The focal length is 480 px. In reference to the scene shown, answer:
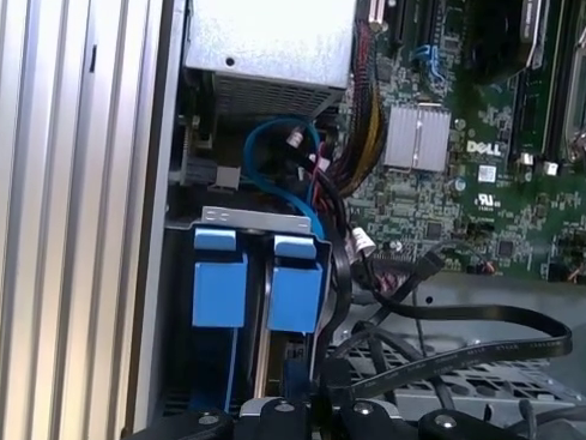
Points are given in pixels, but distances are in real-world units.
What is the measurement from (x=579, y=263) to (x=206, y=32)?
0.328m

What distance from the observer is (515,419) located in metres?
0.270

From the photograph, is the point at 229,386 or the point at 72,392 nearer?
the point at 229,386

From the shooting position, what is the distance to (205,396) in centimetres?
27.8

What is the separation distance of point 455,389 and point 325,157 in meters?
0.162

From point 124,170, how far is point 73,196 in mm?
38

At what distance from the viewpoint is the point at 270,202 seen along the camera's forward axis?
240 mm

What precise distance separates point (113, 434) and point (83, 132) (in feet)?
0.714

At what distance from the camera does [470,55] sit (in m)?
0.328

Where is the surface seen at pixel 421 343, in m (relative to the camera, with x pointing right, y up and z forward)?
(0.090, -0.087, 0.336)

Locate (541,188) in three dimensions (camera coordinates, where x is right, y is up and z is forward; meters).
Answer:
(0.183, 0.023, 0.356)

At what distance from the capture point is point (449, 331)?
365 millimetres

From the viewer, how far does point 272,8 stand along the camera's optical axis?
177 mm

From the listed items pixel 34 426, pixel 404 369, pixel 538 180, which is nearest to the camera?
pixel 404 369

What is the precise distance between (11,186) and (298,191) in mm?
204

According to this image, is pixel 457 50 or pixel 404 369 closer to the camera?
pixel 404 369

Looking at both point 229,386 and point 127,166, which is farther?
point 127,166

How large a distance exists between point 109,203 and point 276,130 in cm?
14.5

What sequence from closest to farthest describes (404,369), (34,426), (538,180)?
(404,369)
(34,426)
(538,180)

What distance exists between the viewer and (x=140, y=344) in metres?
0.173

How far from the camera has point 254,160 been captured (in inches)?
10.16

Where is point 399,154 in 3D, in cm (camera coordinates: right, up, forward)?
(7.3, 4.5, 33.1)

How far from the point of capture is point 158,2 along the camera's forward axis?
0.329 metres
